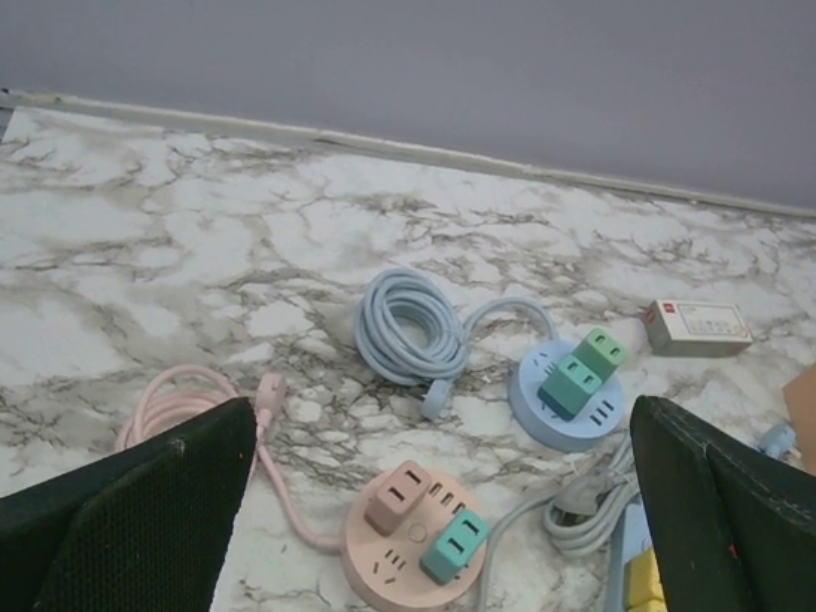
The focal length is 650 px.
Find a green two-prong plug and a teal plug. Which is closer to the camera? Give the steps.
Green two-prong plug: pixel (602, 355), depth ≈ 59.1 cm
Teal plug: pixel (453, 548), depth ≈ 44.0 cm
Compare the depths: 44.0 < 59.1
Closer to the camera: teal plug
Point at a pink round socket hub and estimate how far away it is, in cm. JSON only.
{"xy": [387, 578], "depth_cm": 45.9}
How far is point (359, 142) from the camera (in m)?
0.774
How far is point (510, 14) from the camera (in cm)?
69.4
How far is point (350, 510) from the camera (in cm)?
48.0
